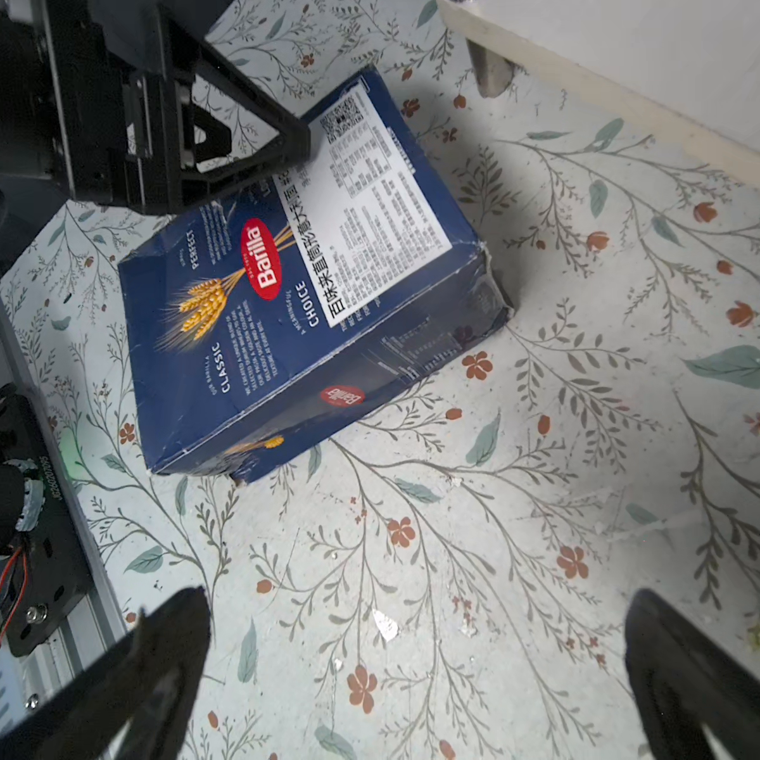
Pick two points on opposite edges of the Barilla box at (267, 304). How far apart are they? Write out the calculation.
Real size ≈ 19.4 cm
Endpoints: (134, 390), (446, 190)
Size in the image = sqrt((446 - 134)^2 + (390 - 190)^2) = 371 px
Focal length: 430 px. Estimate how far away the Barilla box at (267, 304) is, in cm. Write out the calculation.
Depth = focal length * real size / size in the image = 430 * 19.4 / 371 = 22.5 cm
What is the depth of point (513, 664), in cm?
19.8
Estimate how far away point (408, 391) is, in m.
0.254
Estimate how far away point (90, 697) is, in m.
0.063
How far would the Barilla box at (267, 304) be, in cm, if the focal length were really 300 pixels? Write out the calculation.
Depth = focal length * real size / size in the image = 300 * 19.4 / 371 = 15.7 cm
